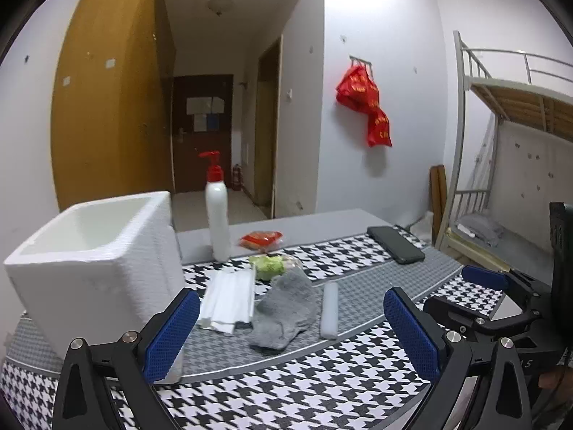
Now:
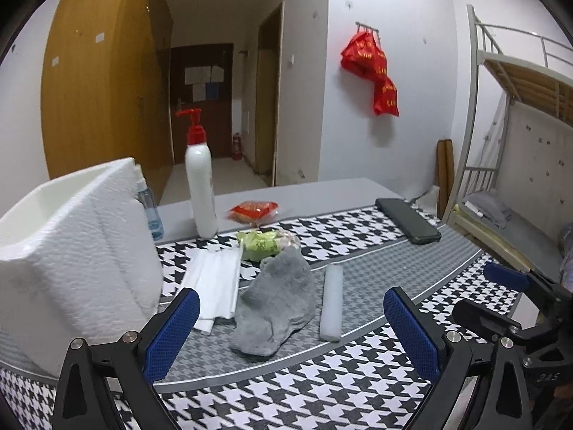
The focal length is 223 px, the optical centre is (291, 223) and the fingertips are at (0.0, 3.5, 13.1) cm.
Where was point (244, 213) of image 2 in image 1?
[253, 241]
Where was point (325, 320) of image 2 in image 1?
[324, 323]
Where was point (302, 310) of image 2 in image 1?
[306, 315]
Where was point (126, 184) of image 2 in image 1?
[165, 213]
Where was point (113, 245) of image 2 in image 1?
[160, 259]
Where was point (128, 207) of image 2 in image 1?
[167, 231]
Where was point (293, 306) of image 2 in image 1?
[299, 312]
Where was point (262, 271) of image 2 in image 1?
[272, 286]
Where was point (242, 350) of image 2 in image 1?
[260, 345]
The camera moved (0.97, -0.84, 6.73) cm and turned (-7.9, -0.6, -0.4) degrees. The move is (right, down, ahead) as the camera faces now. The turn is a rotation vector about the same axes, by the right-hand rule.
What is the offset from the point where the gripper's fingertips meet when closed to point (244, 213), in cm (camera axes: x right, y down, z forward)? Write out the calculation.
Match in image 1: (253, 241)
Lens distortion: too large to triangulate
Depth ≈ 38.0 cm
Right of the camera = (x − centre x) × depth ÷ focal length = (244 − 291) × 38.0 ÷ 223 = -8.0 cm
Down from the camera = (y − centre y) × depth ÷ focal length = (213 − 223) × 38.0 ÷ 223 = -1.7 cm
From the fingertips = (right, down, depth) − fingertips = (-8.0, -1.7, 38.0) − (0.0, 3.5, 13.1) = (-8.0, -5.2, 24.9) cm
Between the fingers? no
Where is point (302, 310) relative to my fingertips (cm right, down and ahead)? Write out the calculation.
Match in image 1: (306, 315)
Lens distortion: too large to triangulate
Depth ≈ 21.7 cm
Right of the camera ≈ 1.2 cm
Down from the camera ≈ 8.9 cm
From the fingertips = (right, down, depth) − fingertips = (1.2, 8.9, 21.7) − (0.0, 3.5, 13.1) = (1.2, 5.4, 8.6) cm
Between the fingers? no
